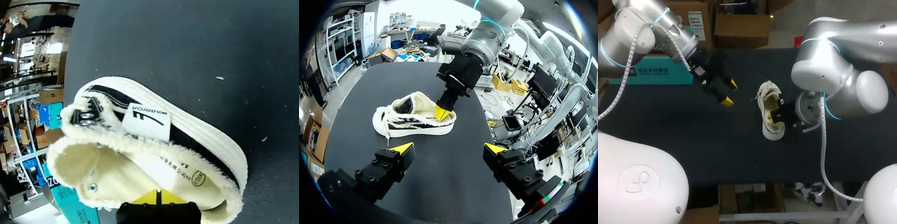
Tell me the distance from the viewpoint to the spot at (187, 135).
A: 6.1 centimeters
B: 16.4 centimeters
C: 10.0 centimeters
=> C
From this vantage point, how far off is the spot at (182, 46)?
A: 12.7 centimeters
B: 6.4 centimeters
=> A
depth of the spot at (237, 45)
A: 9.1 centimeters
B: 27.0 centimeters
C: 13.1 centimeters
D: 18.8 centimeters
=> A
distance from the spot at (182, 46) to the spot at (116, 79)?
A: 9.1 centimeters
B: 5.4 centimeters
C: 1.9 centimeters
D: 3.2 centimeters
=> A
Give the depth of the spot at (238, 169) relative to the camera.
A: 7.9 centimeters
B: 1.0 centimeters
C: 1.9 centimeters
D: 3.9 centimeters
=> A
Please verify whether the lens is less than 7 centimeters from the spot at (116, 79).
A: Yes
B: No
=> B
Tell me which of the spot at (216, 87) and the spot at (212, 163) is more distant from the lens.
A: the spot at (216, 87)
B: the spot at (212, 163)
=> A
